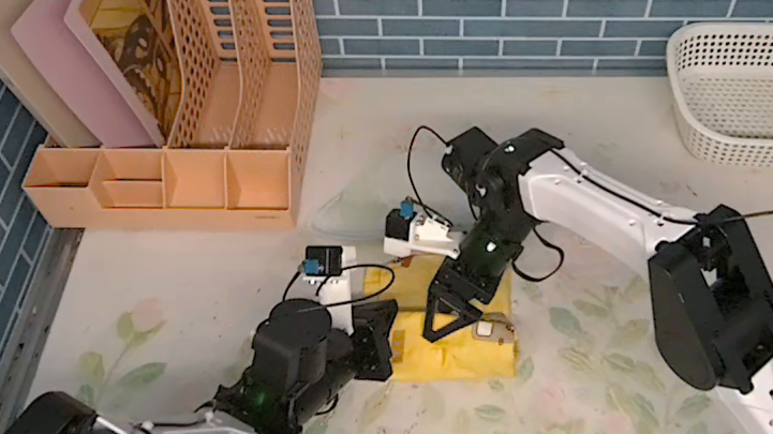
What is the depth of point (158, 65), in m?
1.05
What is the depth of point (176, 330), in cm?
95.8
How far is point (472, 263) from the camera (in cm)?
87.1
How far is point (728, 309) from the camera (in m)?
0.65
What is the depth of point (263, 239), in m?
1.03
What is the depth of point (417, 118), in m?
1.18
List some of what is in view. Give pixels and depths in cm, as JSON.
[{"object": "yellow black patterned book", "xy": [130, 8], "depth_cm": 100.6}, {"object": "pink board", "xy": [60, 33], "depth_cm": 87.2}, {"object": "white perforated plastic basket", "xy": [747, 99], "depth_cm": 120.0}, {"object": "orange plastic file organizer", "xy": [241, 147], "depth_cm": 108.8}]
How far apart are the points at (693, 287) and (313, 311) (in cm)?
33.6
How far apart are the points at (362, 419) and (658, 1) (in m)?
0.71
